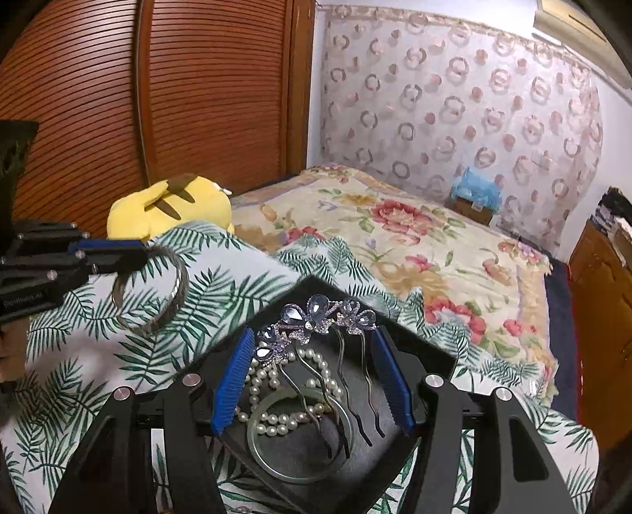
Seen from the camera, of the black tray @ (x=436, y=361) and the crystal hair comb @ (x=318, y=320) the further one is the black tray.
The range from the camera to the spot at (x=270, y=345) is 11.5 cm.
In camera coordinates, the spot at (x=494, y=217) has a depth of 152.5 cm.
The spot at (x=362, y=95) lies at roughly 167.6 cm from the camera.
Relative to the camera, the spot at (x=299, y=415) sits at a depth of 14.5 cm.
